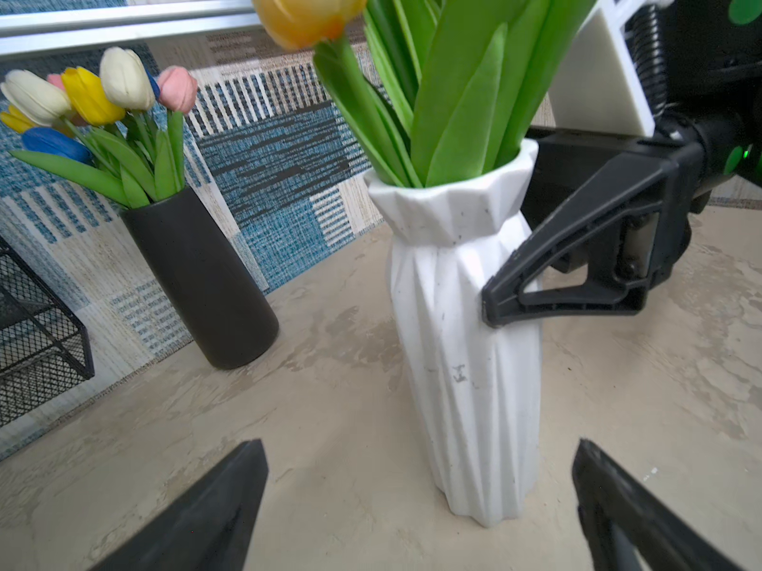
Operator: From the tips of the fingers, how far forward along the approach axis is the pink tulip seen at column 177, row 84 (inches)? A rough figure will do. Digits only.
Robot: 13
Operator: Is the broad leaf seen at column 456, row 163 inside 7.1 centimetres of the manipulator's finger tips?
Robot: No
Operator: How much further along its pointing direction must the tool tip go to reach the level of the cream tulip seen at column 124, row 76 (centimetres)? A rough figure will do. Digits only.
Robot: 26
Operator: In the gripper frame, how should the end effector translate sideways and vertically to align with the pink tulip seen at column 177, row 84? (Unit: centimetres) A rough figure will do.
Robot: left: 24, up: 11
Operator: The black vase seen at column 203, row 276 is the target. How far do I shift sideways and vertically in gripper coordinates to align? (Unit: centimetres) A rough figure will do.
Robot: left: 24, down: 8
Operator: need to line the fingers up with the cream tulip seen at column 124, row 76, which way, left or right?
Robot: left
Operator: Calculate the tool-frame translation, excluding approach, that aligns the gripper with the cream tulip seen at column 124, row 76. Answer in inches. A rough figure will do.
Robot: left: 10, up: 4
